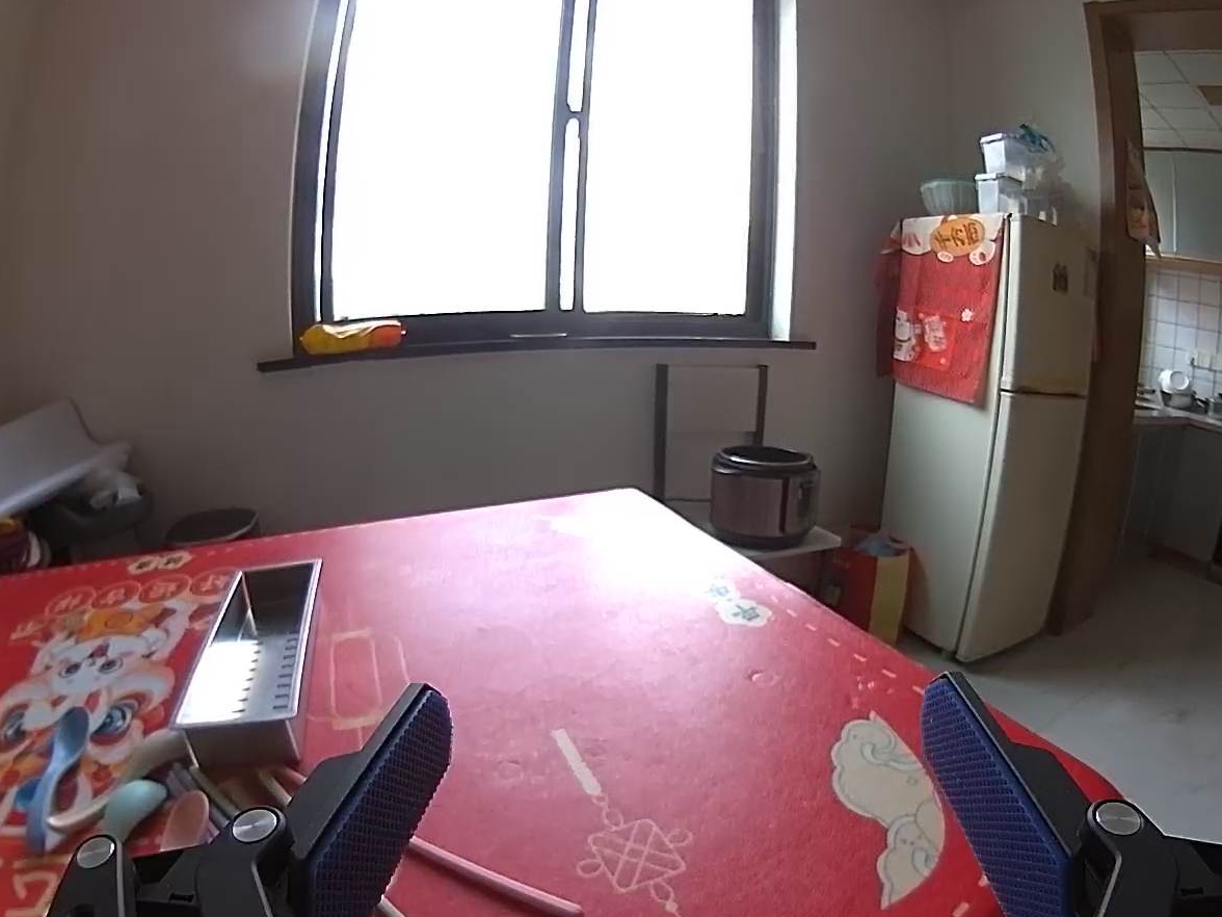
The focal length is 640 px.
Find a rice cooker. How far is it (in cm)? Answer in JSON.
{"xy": [762, 494], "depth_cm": 153.0}
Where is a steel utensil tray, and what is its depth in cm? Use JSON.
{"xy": [253, 653], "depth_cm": 47.0}
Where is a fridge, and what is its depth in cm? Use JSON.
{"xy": [988, 435], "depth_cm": 165.8}
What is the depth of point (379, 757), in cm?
8.6
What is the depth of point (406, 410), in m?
1.441
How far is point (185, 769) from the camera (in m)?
0.312
